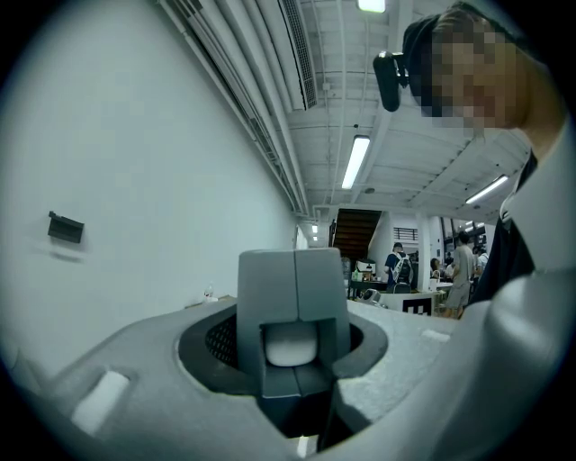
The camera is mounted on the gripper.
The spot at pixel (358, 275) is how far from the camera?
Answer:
Looks like 108 inches.
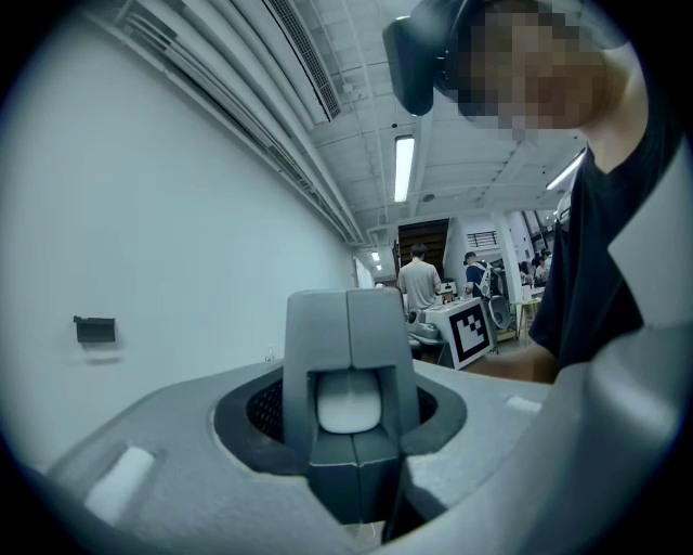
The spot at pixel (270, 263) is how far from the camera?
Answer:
Looks like 55 inches.
